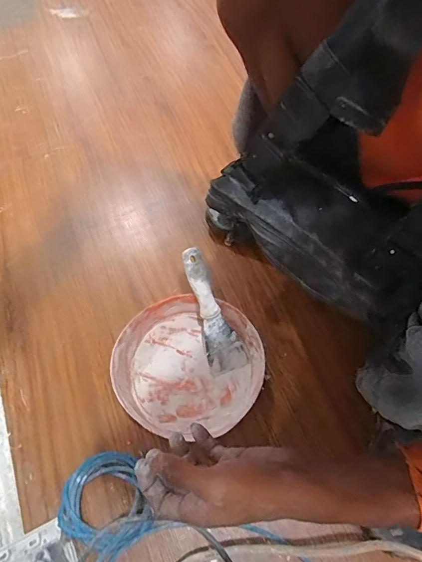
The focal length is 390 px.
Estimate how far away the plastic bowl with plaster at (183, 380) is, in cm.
57.7
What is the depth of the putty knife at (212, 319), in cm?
58.9
